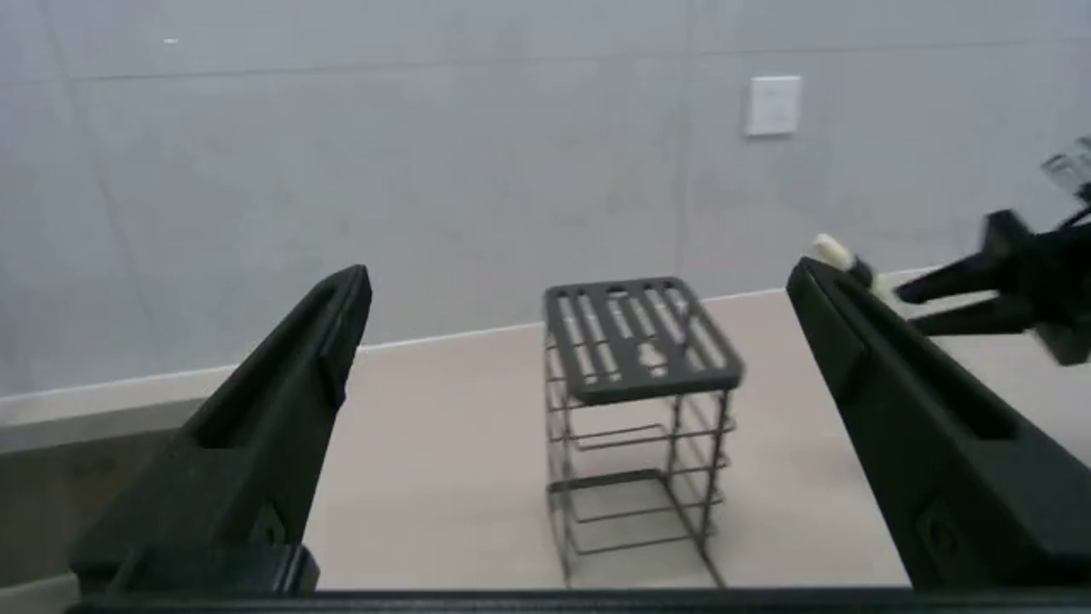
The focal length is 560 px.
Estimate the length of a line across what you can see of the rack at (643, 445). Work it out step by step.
Real size ~ 23.2 cm
Endpoints: (643, 280), (643, 546)
Apparent size = 546 - 280 = 266 px
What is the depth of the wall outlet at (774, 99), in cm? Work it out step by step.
Real size ~ 8.5 cm
Endpoints: (774, 77), (774, 135)
Apparent size = 135 - 77 = 58 px
Distance = focal length * real size / apparent size = 560 * 8.5 / 58 = 82.1 cm
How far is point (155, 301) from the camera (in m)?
0.738
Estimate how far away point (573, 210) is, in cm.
84.0
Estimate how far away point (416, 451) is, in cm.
60.8
